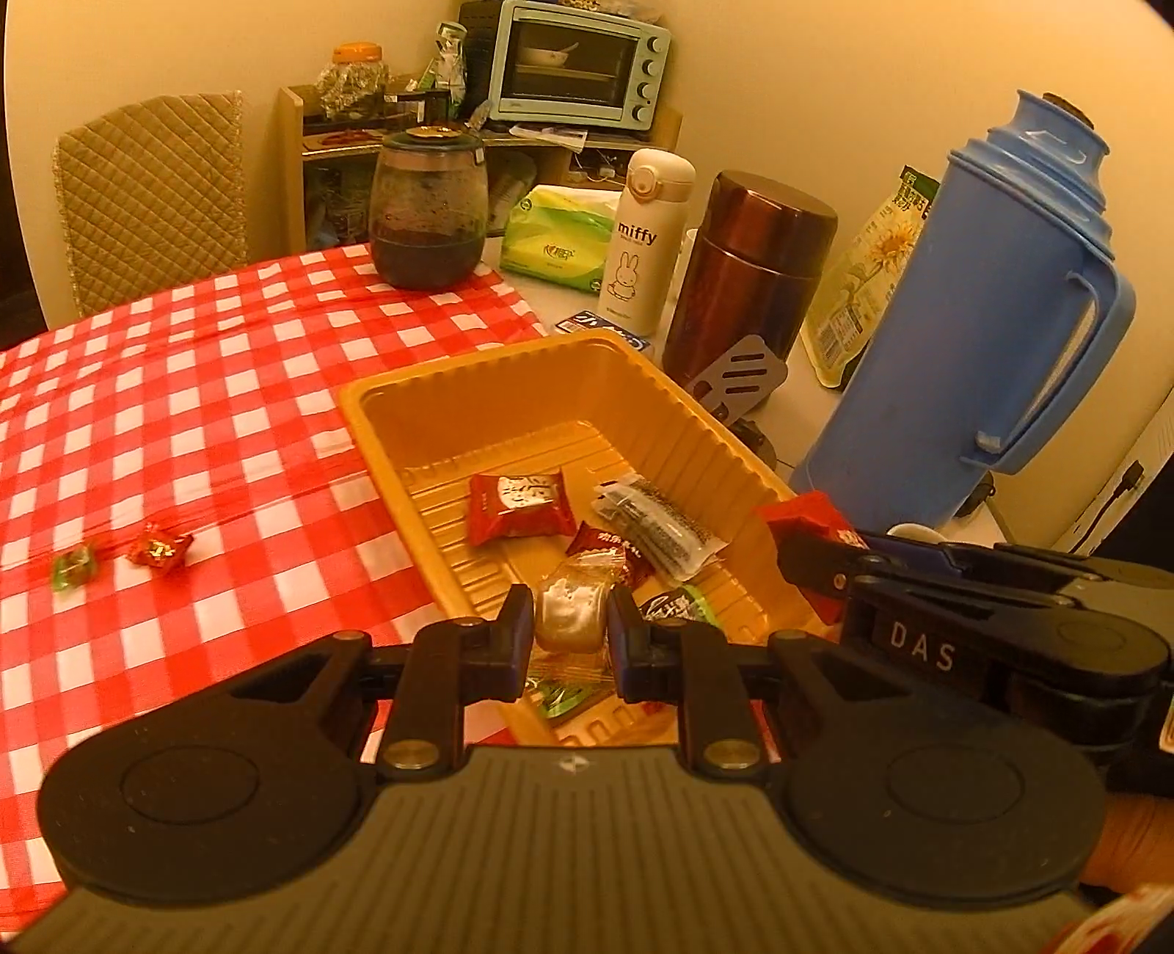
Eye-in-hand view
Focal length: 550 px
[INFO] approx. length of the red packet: 6.1 cm
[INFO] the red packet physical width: 3.7 cm
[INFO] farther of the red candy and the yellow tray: The yellow tray
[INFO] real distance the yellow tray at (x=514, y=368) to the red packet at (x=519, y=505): 10.6 cm
